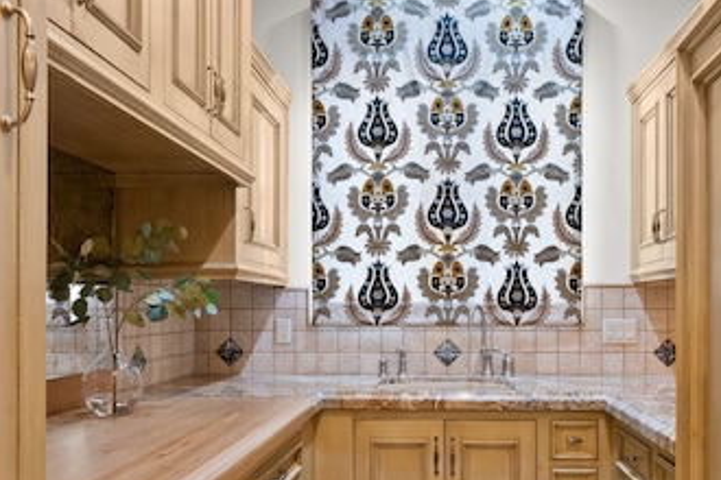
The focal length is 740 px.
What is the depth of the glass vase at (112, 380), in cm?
203.5
